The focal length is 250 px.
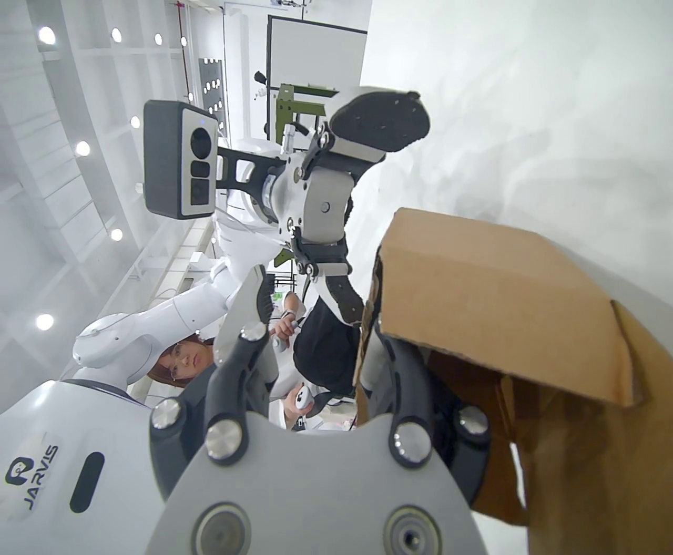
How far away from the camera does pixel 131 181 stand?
15.300ft

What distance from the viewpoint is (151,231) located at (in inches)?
211.67

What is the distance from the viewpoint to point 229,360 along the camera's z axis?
0.07 m

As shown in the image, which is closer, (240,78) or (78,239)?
(78,239)

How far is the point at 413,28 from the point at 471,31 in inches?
4.63

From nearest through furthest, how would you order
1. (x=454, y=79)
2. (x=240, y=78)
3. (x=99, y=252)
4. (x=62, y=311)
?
(x=454, y=79) → (x=62, y=311) → (x=99, y=252) → (x=240, y=78)

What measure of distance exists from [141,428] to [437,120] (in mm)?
566

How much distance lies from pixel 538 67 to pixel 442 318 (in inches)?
6.58

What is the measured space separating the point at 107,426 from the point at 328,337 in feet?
1.51

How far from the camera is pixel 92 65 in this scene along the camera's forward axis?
347.9 centimetres

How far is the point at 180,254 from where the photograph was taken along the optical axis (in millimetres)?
5907

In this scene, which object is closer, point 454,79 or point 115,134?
point 454,79

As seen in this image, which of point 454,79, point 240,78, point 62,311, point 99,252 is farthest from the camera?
point 240,78

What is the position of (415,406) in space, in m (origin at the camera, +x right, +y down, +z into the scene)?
(0.022, 0.037, 0.063)

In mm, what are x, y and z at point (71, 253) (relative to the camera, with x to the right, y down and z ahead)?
(-4135, -149, 3759)

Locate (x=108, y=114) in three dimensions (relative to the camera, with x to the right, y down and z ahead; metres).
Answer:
(-3.761, -2.527, 3.974)

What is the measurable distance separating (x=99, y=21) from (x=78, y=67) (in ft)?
2.76

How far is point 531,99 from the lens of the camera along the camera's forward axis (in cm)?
13.9

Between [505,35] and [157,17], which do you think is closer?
[505,35]

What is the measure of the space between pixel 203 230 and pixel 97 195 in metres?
2.29

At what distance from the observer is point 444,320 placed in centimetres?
7.7

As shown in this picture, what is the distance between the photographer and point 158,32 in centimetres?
459.1

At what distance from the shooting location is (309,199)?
0.595 ft
